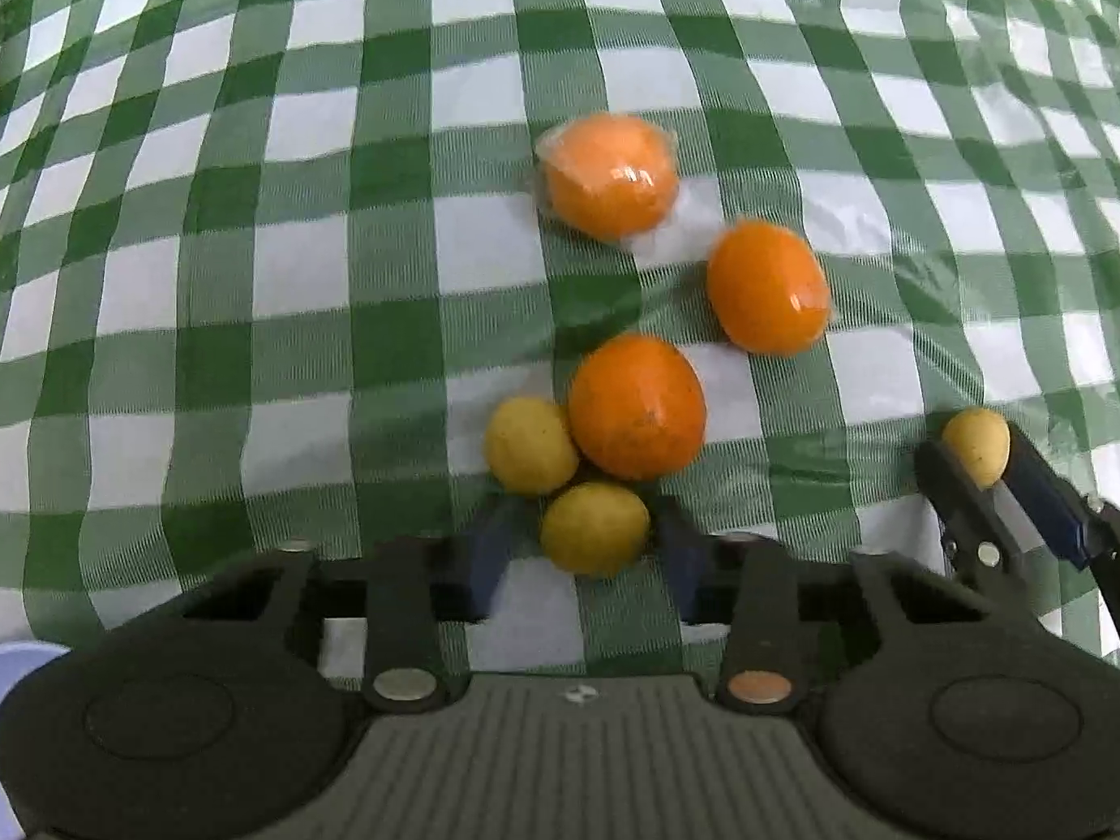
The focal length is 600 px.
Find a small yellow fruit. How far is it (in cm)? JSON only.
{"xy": [532, 456], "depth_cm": 15.3}
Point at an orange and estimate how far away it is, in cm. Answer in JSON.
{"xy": [636, 404], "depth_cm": 14.5}
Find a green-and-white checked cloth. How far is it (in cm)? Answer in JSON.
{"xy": [258, 273], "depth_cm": 16.8}
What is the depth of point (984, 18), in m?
0.230
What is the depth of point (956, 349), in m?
0.183
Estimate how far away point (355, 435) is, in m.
0.161
